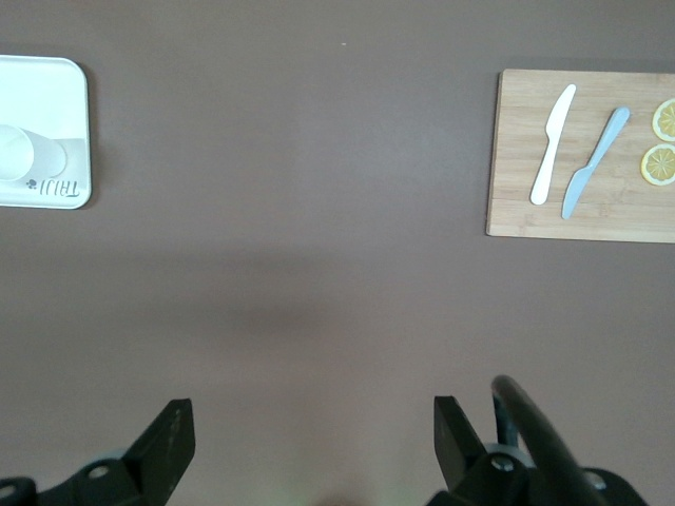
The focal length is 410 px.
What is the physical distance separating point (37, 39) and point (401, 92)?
542mm

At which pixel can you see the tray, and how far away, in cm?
[47,90], 60.3 cm

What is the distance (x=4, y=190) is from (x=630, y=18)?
0.958 m

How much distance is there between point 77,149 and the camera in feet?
2.017

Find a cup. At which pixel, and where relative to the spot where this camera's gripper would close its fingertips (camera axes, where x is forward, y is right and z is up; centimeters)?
(26, 156), offset (45.6, -46.9, 21.0)

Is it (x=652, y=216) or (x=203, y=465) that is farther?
(x=203, y=465)

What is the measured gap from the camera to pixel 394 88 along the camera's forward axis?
592 mm

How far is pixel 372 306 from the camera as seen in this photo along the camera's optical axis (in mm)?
640

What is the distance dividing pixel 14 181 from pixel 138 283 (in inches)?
9.55

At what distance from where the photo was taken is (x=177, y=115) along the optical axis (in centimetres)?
60.7

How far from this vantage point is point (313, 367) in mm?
658

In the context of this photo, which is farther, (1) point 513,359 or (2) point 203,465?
(2) point 203,465

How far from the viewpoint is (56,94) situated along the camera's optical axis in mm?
603

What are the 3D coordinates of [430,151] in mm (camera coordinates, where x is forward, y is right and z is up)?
(604, 135, 153)

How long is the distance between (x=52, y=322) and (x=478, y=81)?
0.765m

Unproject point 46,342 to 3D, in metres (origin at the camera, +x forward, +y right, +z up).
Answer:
(0.666, -0.483, -0.144)

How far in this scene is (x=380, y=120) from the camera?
60.0 cm

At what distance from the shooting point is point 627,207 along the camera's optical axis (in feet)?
1.940

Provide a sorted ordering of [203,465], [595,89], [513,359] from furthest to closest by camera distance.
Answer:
[203,465], [513,359], [595,89]
